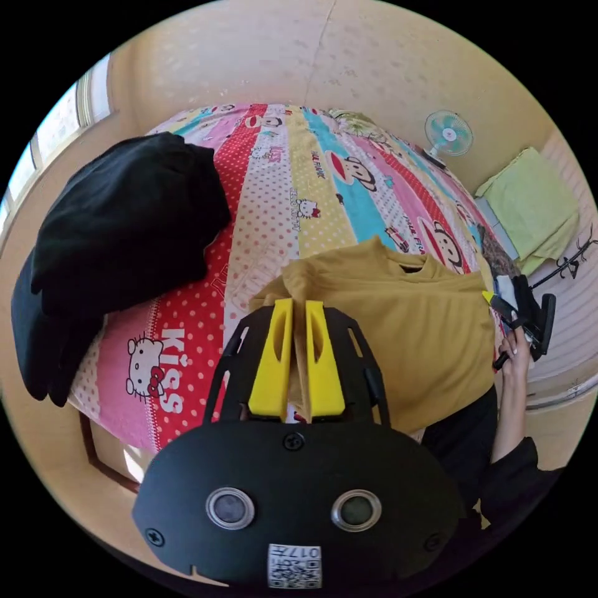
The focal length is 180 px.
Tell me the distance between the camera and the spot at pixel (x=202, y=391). 7.8 in.
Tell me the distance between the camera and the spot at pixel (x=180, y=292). 9.5 in.
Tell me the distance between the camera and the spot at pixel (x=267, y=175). 15.1 in.
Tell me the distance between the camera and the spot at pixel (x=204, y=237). 10.7 in.
